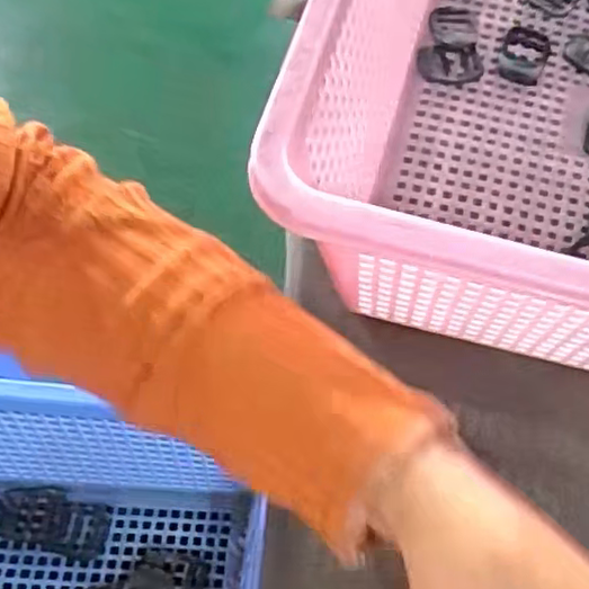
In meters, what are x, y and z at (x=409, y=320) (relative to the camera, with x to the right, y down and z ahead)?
(0.057, 0.013, 0.347)

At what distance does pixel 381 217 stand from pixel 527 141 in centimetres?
22.1

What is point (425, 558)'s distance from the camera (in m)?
0.203

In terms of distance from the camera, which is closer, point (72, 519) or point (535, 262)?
point (535, 262)

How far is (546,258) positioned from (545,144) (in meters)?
0.210

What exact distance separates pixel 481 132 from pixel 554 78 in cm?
6.9

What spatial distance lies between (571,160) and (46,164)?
279mm

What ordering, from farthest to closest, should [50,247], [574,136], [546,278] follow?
[574,136] → [50,247] → [546,278]

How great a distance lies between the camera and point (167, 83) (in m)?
1.955

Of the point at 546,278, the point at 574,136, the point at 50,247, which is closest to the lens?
the point at 546,278

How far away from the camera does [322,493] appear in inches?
8.93

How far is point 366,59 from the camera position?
0.529 metres

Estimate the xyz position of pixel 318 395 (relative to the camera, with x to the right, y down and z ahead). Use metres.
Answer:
(0.008, 0.032, 0.224)

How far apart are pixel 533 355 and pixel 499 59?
20.2cm

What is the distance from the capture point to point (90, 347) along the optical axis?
28.0 cm

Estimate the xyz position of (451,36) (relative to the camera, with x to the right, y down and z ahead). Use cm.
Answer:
(9.9, -16.0, 45.1)

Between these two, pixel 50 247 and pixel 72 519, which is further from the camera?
pixel 72 519

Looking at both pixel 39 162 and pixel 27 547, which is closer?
pixel 39 162

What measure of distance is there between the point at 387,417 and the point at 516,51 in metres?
0.316

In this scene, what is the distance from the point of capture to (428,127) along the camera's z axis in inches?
16.56

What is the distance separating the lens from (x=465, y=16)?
46.4 cm

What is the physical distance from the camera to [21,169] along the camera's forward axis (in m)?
0.286

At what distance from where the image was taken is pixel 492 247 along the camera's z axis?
0.229m
